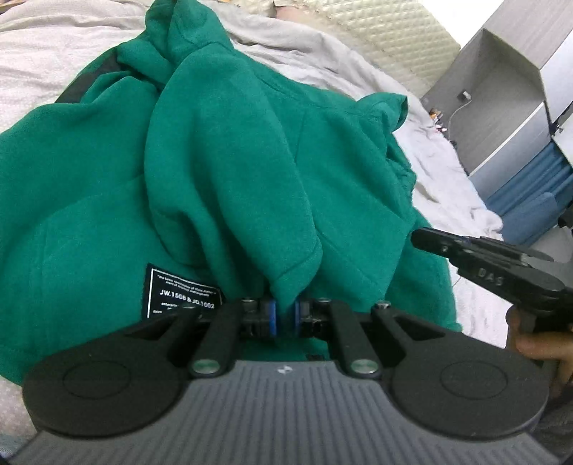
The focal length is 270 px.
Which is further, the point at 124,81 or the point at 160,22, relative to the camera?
the point at 160,22

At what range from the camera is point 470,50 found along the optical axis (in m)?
1.099

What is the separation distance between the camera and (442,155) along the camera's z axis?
34.90 inches

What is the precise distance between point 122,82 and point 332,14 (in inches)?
41.39

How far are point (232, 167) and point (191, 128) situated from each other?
0.054 meters

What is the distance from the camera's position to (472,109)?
55.74 inches

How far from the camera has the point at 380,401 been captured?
47 mm

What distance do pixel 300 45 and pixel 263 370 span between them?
81.2 cm

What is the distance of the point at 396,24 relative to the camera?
91.7 centimetres

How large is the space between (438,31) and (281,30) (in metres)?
1.017

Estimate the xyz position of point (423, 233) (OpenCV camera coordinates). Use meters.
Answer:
(0.117, 0.004, 0.210)

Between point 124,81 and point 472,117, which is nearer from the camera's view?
point 124,81

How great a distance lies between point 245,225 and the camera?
147 mm

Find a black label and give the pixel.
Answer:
[179, 297]

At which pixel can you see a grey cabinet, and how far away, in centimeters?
[501, 107], 121.4 centimeters

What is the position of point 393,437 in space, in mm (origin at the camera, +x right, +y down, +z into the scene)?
(20, 40, 36)

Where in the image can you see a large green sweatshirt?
(222, 171)

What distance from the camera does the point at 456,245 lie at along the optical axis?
0.184 metres

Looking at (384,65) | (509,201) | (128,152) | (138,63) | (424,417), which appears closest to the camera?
(424,417)

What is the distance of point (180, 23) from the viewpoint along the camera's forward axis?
0.239m

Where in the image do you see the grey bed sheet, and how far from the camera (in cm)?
(440, 179), 68.9 cm
